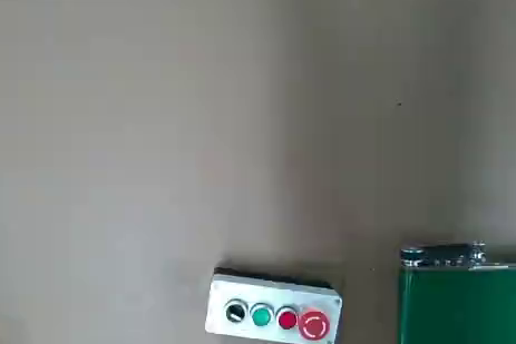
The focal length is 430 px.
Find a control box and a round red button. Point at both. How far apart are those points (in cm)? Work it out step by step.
Control box: pixel (284, 311), depth ≈ 54.7 cm
Round red button: pixel (314, 325), depth ≈ 53.7 cm
Offset across the image ≈ 4.0 cm
Depth offset = 54.7 - 53.7 = 1.0 cm
Straight-line distance = √(offset across the image² + depth offset²) = √(4.0² + 1.0²) = 4.1 cm
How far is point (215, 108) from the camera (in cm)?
58.0
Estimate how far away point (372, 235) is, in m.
0.609
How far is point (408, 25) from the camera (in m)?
0.564
